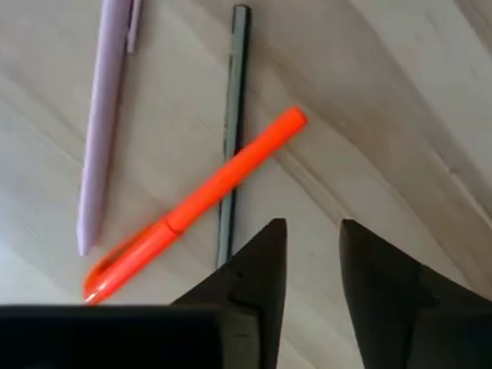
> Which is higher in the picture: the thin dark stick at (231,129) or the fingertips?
The thin dark stick at (231,129)
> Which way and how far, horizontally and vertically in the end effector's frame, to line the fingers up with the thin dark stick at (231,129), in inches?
1.4 in to the left, 0.8 in up
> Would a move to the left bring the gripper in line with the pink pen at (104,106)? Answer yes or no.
Yes
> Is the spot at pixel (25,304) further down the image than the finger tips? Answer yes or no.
Yes
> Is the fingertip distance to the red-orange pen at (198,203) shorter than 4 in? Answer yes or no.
Yes
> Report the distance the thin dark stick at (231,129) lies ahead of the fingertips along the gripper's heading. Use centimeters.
About 5.8 cm
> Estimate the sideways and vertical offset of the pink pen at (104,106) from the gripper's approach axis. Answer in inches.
3.5 in to the left, 1.2 in up
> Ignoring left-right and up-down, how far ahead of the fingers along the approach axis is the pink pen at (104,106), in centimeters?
About 5.6 cm
